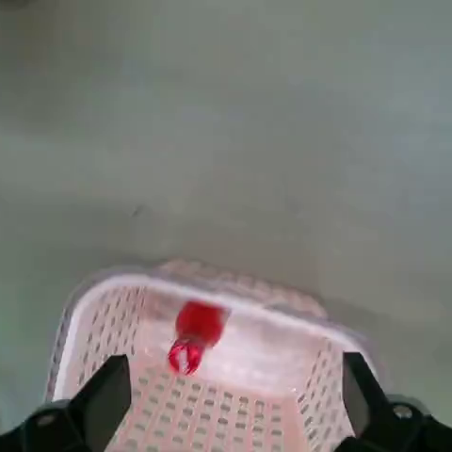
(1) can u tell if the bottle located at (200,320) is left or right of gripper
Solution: left
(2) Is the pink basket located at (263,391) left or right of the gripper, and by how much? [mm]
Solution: 13 right
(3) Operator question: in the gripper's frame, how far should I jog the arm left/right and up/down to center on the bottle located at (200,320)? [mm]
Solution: 60 left; 81 down
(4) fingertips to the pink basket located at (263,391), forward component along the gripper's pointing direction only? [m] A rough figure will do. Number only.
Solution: 0.33
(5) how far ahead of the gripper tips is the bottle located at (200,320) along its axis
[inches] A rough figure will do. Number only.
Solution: 10
